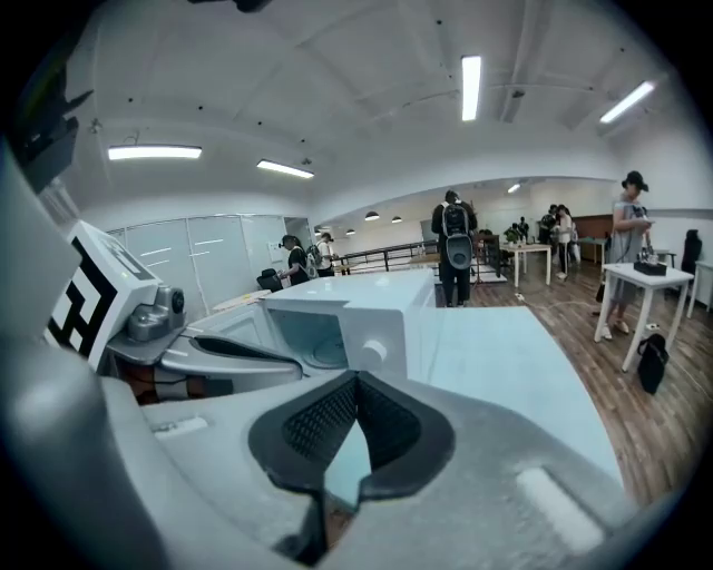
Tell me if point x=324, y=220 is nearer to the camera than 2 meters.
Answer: No.
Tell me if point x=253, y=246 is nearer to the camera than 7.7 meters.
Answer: Yes.
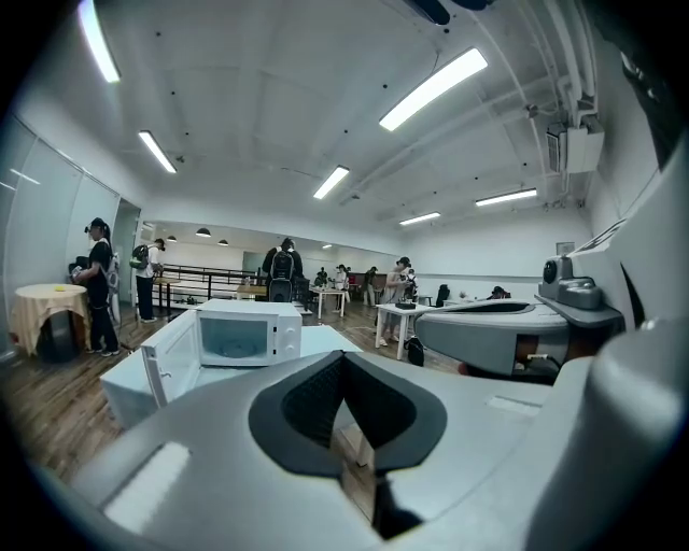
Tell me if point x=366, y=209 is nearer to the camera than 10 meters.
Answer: Yes.
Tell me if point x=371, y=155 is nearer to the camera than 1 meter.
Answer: No.
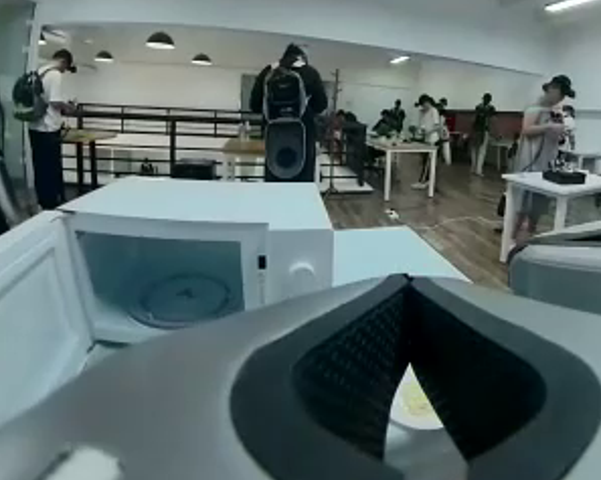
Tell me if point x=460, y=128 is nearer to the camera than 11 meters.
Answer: Yes.
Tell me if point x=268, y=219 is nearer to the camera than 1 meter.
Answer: Yes.
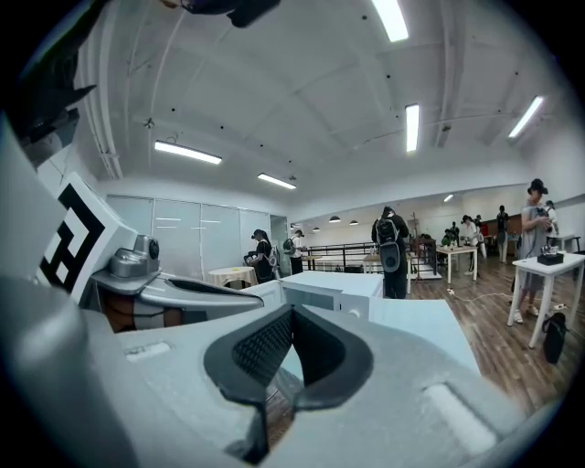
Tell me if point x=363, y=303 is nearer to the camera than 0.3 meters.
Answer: No.
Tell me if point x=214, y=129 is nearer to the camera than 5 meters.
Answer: Yes.
